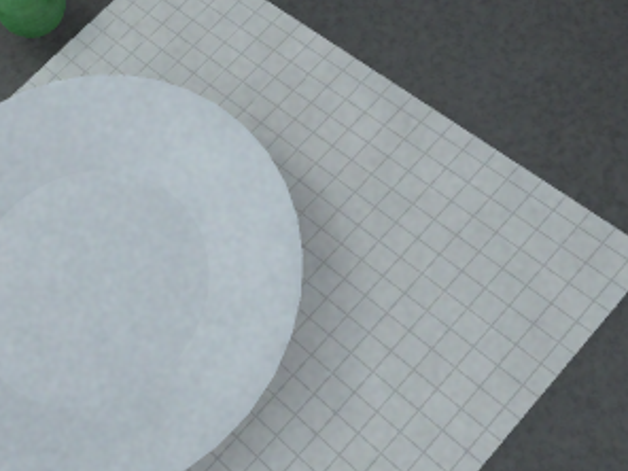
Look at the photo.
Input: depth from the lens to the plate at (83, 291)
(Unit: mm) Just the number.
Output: 421
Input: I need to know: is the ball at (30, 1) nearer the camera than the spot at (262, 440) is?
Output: no
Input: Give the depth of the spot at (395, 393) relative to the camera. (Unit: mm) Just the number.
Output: 400
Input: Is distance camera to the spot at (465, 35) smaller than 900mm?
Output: yes
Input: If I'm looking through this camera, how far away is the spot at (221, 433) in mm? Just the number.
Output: 373
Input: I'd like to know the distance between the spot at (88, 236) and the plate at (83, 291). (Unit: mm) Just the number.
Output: 29
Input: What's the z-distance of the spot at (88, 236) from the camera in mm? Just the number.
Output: 432
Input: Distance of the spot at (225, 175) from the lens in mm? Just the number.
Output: 428
